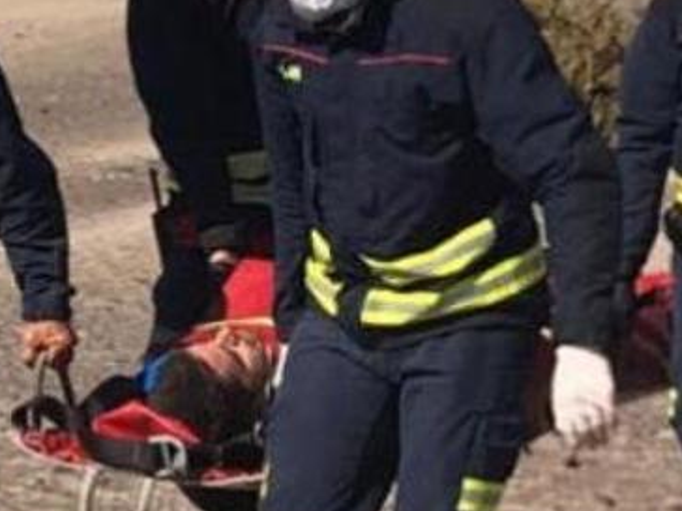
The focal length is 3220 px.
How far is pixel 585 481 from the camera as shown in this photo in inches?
363

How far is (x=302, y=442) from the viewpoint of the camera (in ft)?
18.5

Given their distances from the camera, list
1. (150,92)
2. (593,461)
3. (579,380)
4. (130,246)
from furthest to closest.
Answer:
1. (130,246)
2. (593,461)
3. (150,92)
4. (579,380)

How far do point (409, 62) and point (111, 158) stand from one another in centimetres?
1218

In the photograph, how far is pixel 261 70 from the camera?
5729 mm

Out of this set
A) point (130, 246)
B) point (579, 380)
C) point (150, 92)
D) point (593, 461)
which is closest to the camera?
point (579, 380)

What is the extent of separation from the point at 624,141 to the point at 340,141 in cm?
113

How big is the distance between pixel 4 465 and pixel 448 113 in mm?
4083

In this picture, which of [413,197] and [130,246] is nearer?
[413,197]

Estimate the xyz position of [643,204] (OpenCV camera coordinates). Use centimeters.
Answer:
(61, -10, 653)

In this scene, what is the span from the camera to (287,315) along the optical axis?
5.94 metres

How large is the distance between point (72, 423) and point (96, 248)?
8276mm

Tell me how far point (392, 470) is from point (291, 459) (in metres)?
0.20

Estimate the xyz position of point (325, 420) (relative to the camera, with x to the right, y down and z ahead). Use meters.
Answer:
(-0.03, 0.29, 5.63)

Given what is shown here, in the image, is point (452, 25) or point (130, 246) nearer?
point (452, 25)

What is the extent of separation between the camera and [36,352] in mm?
5879

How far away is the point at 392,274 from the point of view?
18.4 ft

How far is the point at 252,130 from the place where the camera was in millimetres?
6483

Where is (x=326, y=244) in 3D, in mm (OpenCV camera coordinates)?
(-25, -20, 5746)

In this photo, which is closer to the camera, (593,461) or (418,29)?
(418,29)

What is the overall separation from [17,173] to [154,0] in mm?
670

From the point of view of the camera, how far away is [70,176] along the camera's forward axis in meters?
16.9

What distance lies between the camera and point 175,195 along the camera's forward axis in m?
6.58
